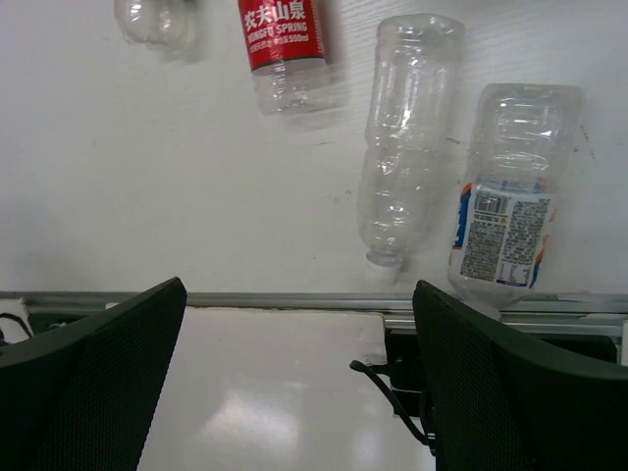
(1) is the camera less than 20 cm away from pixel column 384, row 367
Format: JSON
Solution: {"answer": false}
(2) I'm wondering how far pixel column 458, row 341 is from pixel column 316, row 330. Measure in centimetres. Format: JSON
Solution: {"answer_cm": 34.2}
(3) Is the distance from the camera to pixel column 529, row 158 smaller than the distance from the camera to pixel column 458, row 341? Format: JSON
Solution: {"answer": false}
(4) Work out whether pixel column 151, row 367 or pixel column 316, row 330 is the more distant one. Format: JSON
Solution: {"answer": "pixel column 316, row 330"}
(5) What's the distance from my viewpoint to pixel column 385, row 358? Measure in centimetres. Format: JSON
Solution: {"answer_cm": 40.9}
